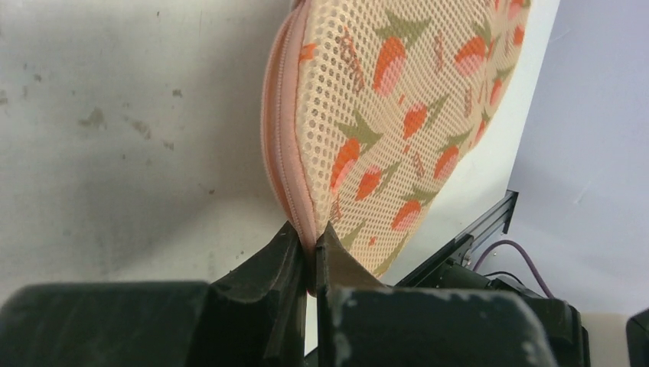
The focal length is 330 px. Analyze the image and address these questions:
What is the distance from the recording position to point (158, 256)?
0.512 feet

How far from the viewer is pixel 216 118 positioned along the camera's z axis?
0.156m

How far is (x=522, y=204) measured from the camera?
0.638m

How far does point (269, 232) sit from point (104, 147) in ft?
0.337

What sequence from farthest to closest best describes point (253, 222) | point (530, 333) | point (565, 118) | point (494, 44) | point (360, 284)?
point (565, 118)
point (494, 44)
point (253, 222)
point (360, 284)
point (530, 333)

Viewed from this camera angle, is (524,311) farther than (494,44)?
No

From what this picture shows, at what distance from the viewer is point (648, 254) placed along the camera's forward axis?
1.711 feet

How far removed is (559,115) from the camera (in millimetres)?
549

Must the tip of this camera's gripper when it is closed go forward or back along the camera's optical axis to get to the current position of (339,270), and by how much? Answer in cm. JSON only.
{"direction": "back", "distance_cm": 6.4}

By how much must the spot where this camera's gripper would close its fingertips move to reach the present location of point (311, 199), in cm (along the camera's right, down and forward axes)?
(0.1, -1.2, -3.0)

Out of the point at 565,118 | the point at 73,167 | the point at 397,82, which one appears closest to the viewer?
the point at 73,167

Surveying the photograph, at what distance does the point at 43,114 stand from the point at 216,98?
0.210 feet

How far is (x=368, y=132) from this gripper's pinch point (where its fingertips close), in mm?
52

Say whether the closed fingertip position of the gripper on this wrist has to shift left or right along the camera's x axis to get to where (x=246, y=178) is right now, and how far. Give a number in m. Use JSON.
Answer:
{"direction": "left", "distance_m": 0.036}

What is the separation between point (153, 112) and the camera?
135 millimetres

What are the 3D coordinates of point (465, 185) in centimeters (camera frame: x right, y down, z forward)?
(18.6, -0.3, 42.9)

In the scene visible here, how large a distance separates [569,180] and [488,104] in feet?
1.418

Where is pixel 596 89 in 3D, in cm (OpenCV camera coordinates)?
(42.5, -15.2, 50.8)

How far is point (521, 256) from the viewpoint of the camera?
25.96 inches

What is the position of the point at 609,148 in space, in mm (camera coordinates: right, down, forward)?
(454, -62, 518)

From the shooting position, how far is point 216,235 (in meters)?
0.177

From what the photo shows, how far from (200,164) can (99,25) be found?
65 mm

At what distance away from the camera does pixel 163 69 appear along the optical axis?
132 mm

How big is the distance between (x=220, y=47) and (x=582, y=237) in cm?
68.5

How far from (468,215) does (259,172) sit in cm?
39.0

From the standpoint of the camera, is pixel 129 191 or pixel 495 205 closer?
pixel 129 191

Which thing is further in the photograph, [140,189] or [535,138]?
[535,138]
